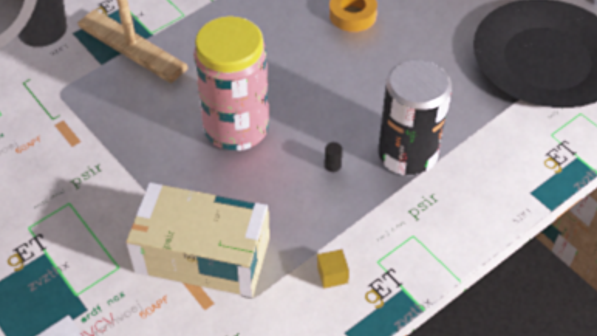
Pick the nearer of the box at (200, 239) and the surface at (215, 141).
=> The box at (200, 239)
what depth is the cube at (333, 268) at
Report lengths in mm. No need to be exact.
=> 890 millimetres
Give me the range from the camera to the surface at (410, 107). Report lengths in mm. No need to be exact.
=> 893 millimetres
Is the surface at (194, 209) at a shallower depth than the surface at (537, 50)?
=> Yes
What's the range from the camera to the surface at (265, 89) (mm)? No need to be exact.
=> 956 millimetres
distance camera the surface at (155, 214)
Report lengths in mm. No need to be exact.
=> 882 millimetres
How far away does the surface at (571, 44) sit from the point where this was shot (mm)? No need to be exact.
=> 1100 millimetres
